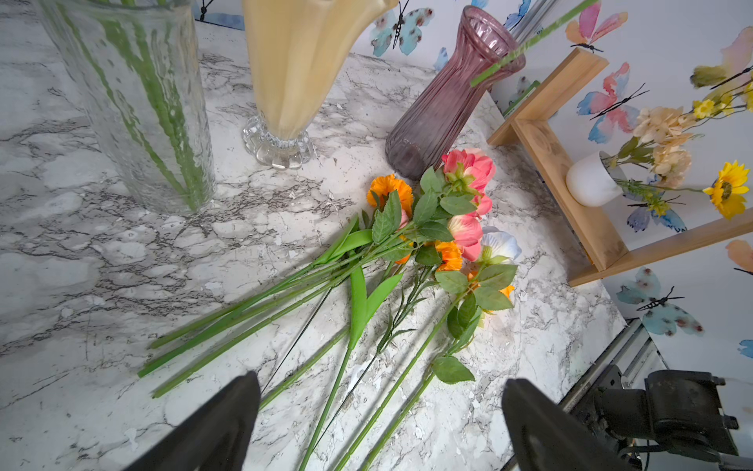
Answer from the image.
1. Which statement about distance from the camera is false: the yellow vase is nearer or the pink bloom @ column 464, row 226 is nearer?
The pink bloom is nearer
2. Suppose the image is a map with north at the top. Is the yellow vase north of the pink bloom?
Yes
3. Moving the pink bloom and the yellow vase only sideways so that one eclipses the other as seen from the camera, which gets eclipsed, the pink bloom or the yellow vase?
The pink bloom
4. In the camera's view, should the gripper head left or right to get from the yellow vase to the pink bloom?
Right
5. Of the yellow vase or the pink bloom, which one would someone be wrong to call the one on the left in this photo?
The pink bloom
